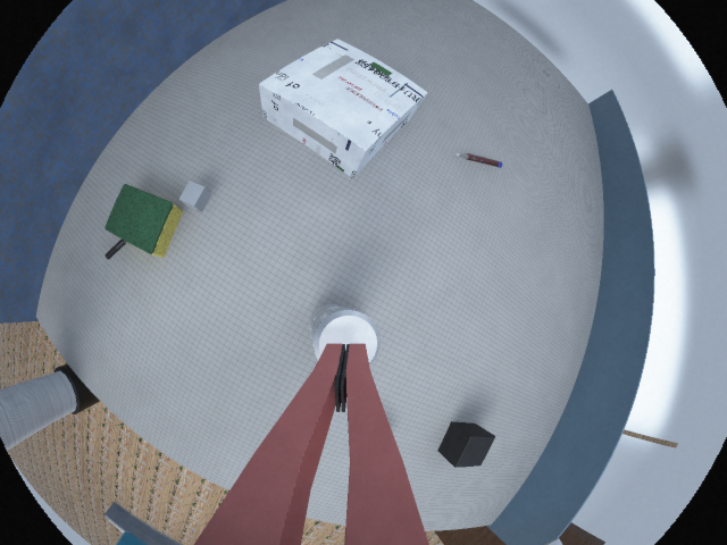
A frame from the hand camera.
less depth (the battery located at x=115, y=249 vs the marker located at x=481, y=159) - the battery
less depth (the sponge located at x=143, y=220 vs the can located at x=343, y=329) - the can
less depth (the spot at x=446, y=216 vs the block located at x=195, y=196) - the block located at x=195, y=196
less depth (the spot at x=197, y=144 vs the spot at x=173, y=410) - the spot at x=173, y=410
